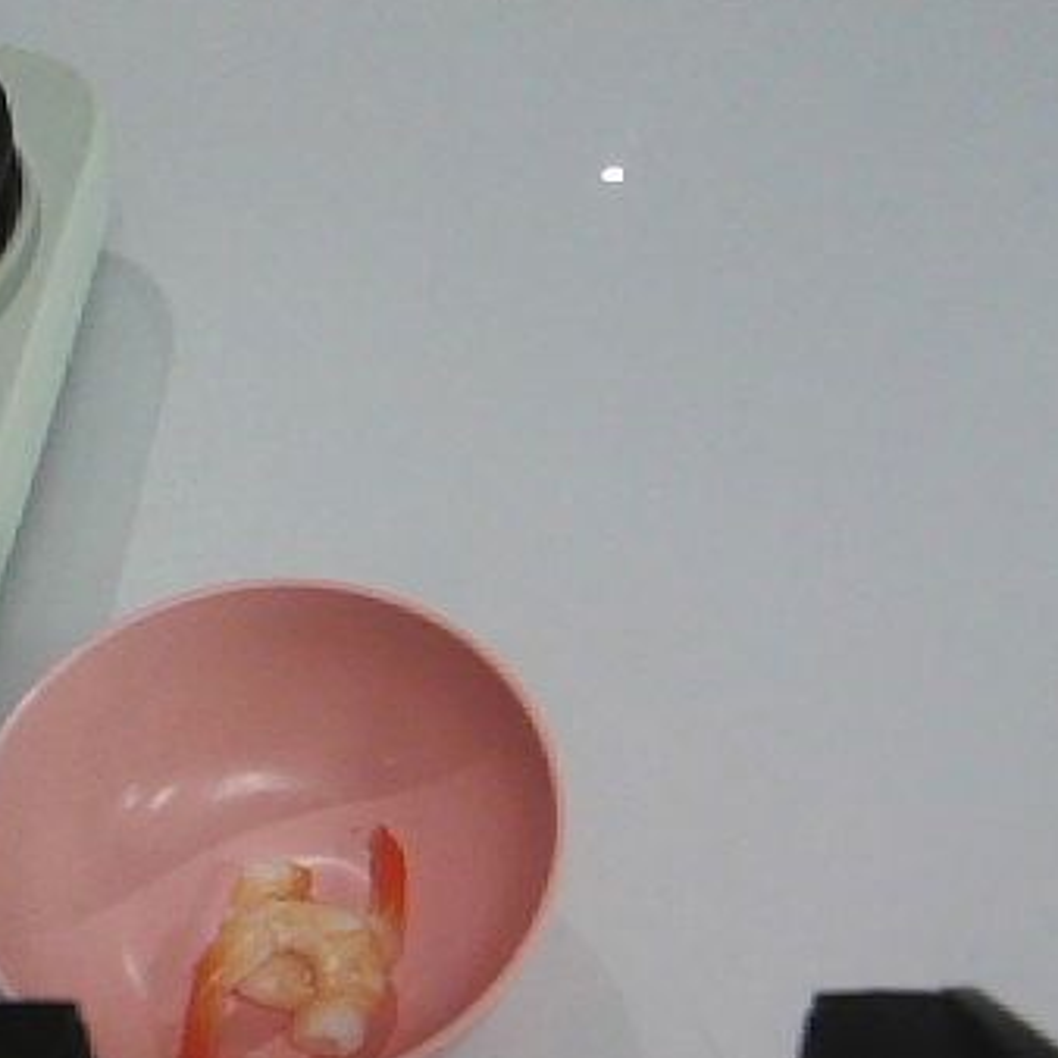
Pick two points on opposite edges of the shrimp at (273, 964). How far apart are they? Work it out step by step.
True size ~ 5.2 cm
Opposite edges: (192, 986), (404, 931)
Apparent size = sqrt((404 - 192)**2 + (986 - 931)**2) = 219 px
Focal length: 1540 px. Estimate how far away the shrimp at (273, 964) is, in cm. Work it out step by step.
Distance from the camera = focal length * true size / apparent size = 1540 * 5.2 / 219 = 36.6 cm
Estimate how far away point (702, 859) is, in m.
0.401
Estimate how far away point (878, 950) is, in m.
0.385
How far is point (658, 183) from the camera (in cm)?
56.1
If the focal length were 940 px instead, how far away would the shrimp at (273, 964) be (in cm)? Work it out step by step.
Distance from the camera = focal length * true size / apparent size = 940 * 5.2 / 219 = 22.3 cm
